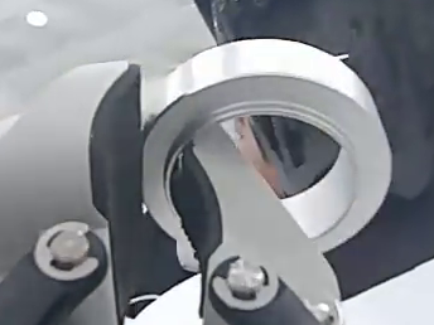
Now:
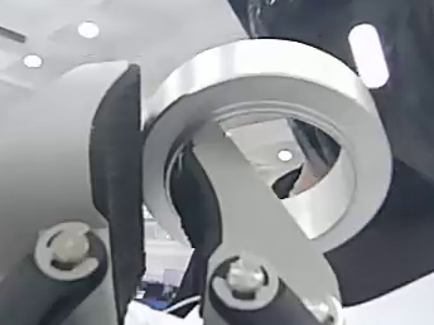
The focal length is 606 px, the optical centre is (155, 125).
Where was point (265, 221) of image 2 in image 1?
moved
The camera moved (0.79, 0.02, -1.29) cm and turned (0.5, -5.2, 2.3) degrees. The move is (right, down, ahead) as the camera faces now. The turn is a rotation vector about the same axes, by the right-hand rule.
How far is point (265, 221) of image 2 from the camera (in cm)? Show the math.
In image 1: it moved, so can't triangulate
Estimated depth ≈ 10.7 cm
